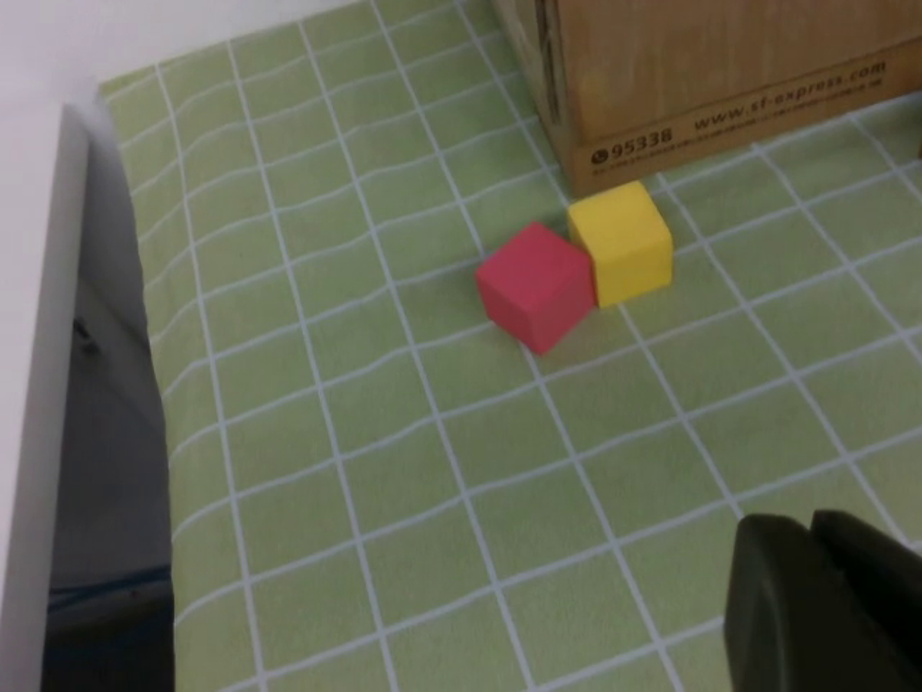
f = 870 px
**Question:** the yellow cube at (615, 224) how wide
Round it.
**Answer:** 4 cm

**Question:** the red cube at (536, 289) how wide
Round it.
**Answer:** 5 cm

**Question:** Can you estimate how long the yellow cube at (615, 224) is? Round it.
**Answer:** 5 cm

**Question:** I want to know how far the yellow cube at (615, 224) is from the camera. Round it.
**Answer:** 40 cm

